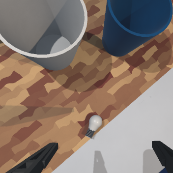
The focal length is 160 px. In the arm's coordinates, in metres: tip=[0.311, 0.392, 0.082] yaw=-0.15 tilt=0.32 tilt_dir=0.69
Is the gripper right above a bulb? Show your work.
Bulb: pixel (93, 125)
Going straight down, the gripper lands at: (91, 128)
Gap right in the image ≈ 0.004 m
Gap up in the image ≈ 0.004 m
Image right, in the arm's axes = (cos(yaw), sin(yaw)) = (cos(-0.15), sin(-0.15)) = (0.989, -0.149)
Image up, in the arm's axes = (-sin(yaw), cos(yaw)) = (0.149, 0.989)
Move = gap right × image right + gap up × image up = 0.004 × (0.989, -0.149) + 0.004 × (0.149, 0.989) = (0.005, 0.003) m
Goal = tip + move = (0.311, 0.392) + (0.005, 0.003) = (0.316, 0.395) m
Length of the move = √(0.005² + 0.003²) = 0.006 m
Lined up (within 0.02 m)? 0.006 < 0.02, so yes
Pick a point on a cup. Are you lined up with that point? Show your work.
Cup: pixel (41, 27)
Going straight down, the gripper lands at: (91, 128)
Gap right in the image ≈ -0.074 m
Gap up in the image ≈ 0.146 m
Image right, in the arm's axes = (cos(yaw), sin(yaw)) = (cos(-0.15), sin(-0.15)) = (0.989, -0.149)
Image up, in the arm's axes = (-sin(yaw), cos(yaw)) = (0.149, 0.989)
Move = gap right × image right + gap up × image up = -0.074 × (0.989, -0.149) + 0.146 × (0.149, 0.989) = (-0.051, 0.155) m
Goal = tip + move = (0.311, 0.392) + (-0.051, 0.155) = (0.260, 0.547) m
Length of the move = √((-0.051)² + 0.155²) = 0.163 m
Lined up (within 0.02 m)? 0.163 ≥ 0.02, so no
